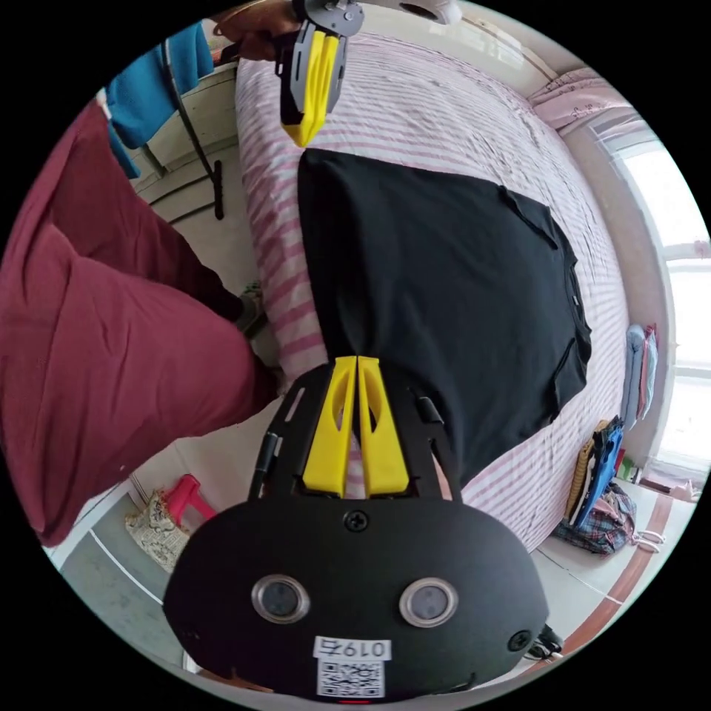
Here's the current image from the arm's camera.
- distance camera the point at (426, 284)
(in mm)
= 229
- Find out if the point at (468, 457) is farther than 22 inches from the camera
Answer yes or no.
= No.
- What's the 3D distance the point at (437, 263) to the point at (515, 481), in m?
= 0.433
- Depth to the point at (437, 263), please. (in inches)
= 9.2
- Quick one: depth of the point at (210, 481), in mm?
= 718
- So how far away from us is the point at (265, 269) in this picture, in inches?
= 9.5
